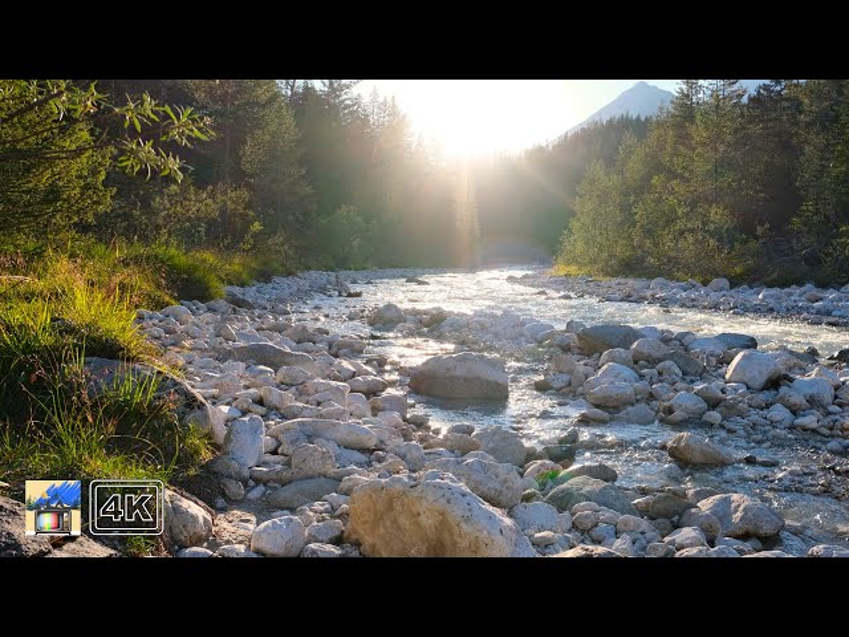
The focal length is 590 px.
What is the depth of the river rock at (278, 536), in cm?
282.0
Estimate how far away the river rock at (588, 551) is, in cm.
277.3
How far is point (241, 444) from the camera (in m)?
4.008
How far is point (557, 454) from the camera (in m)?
5.188
